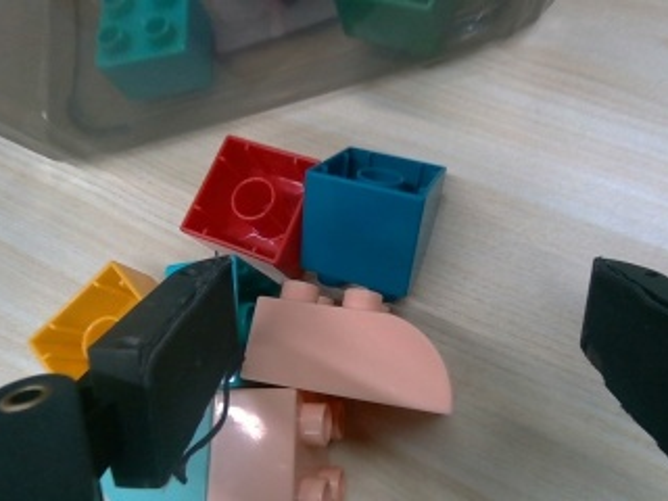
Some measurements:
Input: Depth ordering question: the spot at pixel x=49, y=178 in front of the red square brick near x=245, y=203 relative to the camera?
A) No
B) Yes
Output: A)
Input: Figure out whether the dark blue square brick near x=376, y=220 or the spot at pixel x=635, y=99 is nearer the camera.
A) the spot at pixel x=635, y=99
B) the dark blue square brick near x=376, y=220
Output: B)
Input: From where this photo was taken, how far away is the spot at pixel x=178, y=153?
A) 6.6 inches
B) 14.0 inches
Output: A)
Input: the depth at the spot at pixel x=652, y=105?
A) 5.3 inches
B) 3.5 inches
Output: A)
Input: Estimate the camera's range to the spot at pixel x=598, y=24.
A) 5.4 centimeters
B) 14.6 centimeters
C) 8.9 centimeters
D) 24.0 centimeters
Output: B)
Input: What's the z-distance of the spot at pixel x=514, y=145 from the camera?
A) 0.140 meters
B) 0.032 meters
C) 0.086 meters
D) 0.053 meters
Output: A)
